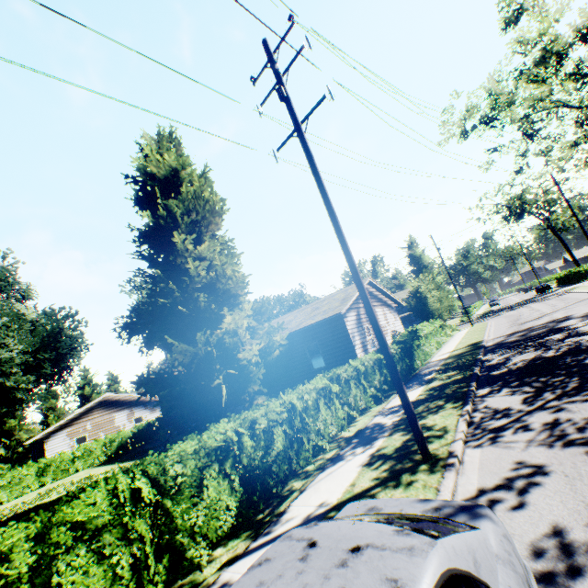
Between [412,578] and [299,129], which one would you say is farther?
[299,129]

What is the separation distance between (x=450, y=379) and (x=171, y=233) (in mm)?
16205

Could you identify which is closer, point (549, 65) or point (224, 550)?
point (224, 550)

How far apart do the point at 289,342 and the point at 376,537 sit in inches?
651

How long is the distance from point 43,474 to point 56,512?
87.2ft

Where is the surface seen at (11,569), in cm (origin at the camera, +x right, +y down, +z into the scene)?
(-349, 340, 363)

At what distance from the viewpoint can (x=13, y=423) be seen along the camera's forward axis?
4291cm

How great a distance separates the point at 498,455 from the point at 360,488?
276cm

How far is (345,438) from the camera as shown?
9750mm

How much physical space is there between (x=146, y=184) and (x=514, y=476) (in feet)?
72.9

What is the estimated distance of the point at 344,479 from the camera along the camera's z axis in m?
6.67

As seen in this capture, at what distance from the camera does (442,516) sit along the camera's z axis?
107 inches

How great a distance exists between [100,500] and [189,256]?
13.7m

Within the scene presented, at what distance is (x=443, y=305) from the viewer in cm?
2928

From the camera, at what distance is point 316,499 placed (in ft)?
20.2

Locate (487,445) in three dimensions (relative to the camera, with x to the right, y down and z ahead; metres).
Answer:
(4.12, 3.22, 6.26)

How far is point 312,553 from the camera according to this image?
6.84 ft

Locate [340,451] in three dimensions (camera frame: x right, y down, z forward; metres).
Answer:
(1.34, 4.53, 8.46)

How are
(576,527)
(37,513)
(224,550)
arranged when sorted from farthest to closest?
1. (37,513)
2. (224,550)
3. (576,527)

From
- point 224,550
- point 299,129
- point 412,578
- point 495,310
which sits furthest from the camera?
point 495,310

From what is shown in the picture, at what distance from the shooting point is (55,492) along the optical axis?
18.0 m

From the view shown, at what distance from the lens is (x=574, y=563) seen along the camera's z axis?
124 inches

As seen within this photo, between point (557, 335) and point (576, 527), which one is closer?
point (576, 527)
